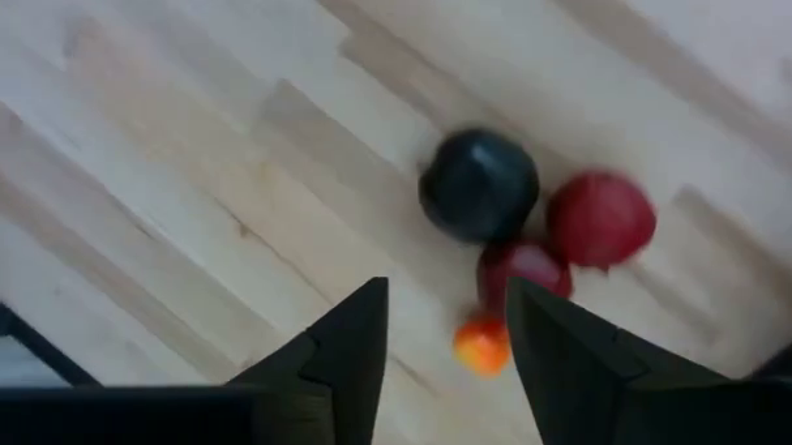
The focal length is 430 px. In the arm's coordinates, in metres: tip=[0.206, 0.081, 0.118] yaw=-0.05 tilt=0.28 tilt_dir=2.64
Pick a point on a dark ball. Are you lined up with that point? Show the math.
Dark ball: at (476, 187)
Spot straight below the gripper: (487, 222)
Gap right in the image ~ -0.005 m
Gap up in the image ~ 0.016 m
Image right, in the arm's axes = (cos(yaw), sin(yaw)) = (cos(-0.05), sin(-0.05)) = (0.999, -0.050)
Image up, in the arm's axes = (-sin(yaw), cos(yaw)) = (0.050, 0.999)
Move = gap right * image right + gap up * image up = -0.005 * (0.999, -0.050) + 0.016 * (0.050, 0.999) = (-0.004, 0.016) m
Goal = tip + move = (0.206, 0.081) + (-0.004, 0.016) = (0.202, 0.097) m
Length of the move = sqrt((-0.004)**2 + 0.016**2) = 0.016 m
Lined up (within 0.02 m)? 0.016 < 0.02, so yes
